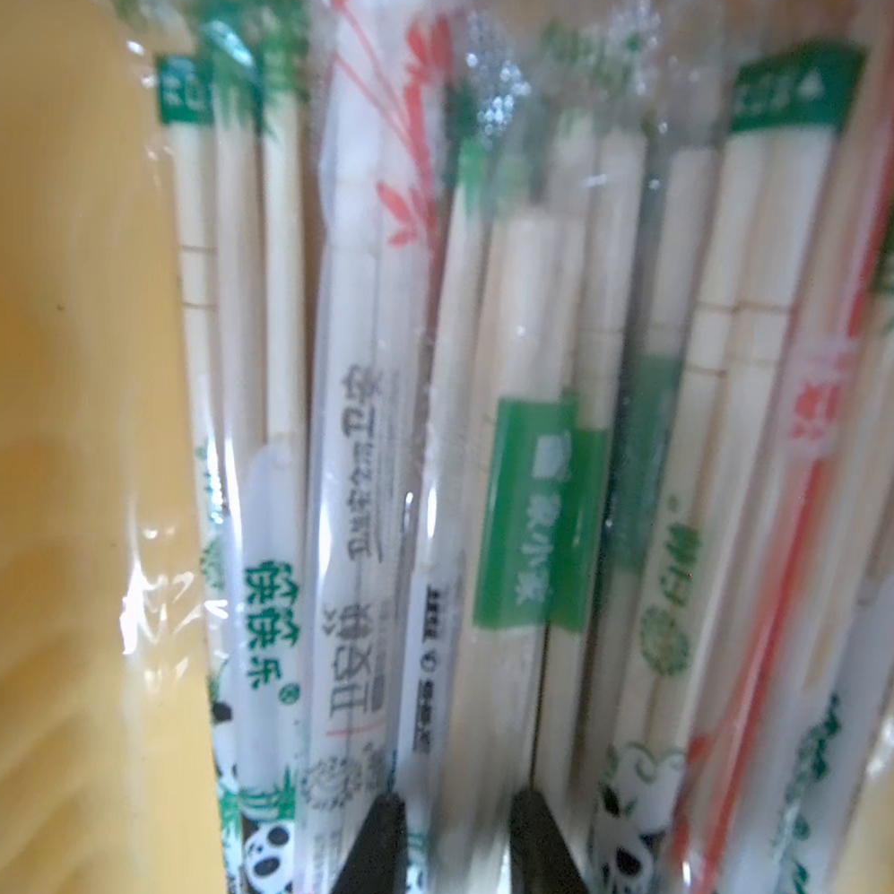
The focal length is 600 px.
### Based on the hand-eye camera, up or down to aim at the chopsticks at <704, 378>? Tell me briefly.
Up, toward the chopsticks at <704, 378>.

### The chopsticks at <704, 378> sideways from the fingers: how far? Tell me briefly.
26 mm right, roughly.

